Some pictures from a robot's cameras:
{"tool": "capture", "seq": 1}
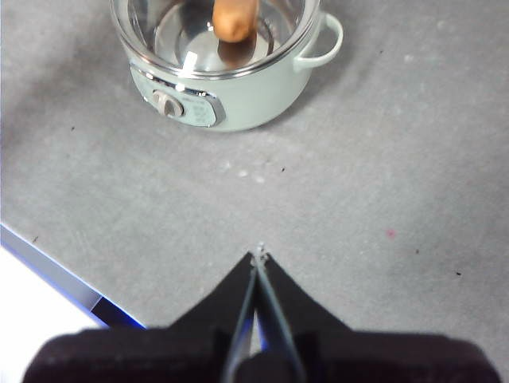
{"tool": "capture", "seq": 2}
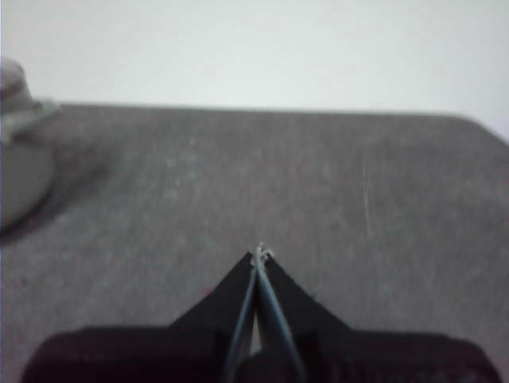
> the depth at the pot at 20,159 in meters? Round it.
0.35
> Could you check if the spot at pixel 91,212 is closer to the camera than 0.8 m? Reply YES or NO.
YES
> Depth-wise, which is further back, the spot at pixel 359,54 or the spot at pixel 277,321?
spot at pixel 359,54
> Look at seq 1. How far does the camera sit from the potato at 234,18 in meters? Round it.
0.44
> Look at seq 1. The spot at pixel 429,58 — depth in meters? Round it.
0.52
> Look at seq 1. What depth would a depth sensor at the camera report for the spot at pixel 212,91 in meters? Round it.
0.39
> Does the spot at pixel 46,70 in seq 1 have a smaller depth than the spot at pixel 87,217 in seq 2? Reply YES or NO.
NO
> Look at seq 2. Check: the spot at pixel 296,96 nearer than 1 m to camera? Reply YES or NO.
YES
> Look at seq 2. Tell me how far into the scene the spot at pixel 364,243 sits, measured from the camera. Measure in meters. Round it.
0.37
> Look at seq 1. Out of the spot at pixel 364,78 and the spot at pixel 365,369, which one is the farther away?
spot at pixel 364,78
